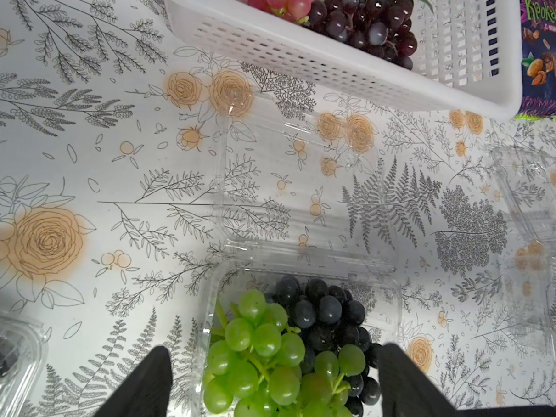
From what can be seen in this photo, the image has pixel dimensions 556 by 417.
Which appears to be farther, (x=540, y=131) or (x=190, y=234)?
(x=540, y=131)

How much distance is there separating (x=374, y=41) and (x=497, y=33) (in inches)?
5.32

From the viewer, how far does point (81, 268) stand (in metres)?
0.212

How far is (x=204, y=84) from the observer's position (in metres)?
0.257

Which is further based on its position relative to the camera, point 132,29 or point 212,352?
point 132,29

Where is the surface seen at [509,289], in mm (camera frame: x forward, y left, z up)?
(446, -320, -103)

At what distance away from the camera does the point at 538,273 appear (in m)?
0.483

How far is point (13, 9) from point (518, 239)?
61.6cm

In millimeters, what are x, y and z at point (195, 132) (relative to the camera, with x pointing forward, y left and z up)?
(252, 68, 60)

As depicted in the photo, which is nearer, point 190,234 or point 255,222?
point 190,234

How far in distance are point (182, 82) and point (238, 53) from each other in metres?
0.052

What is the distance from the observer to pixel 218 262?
0.257 m

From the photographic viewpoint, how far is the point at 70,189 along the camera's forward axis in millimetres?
210

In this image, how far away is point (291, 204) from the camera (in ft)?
0.954

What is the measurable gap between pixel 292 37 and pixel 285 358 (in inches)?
7.23

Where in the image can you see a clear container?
[393,290]

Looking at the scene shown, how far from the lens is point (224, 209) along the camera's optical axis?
0.260 m

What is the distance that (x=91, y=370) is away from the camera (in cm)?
21.4
